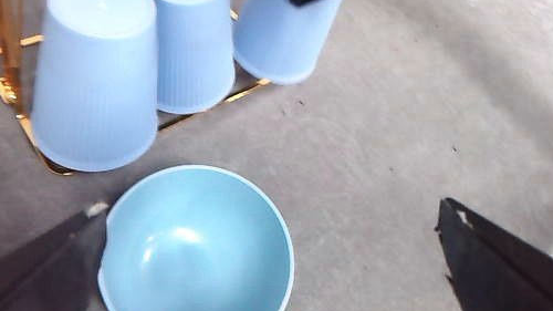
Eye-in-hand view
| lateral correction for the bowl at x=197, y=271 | left |
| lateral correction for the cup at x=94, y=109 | left |
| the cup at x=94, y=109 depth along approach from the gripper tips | 6.7 in |
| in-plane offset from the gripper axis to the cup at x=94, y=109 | left: 4.2 in, down: 1.6 in |
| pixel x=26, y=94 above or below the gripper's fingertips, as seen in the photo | above |
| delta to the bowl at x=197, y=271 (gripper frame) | left: 2.1 in, down: 6.5 in, forward: 7.0 in |
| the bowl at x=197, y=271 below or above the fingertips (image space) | below |
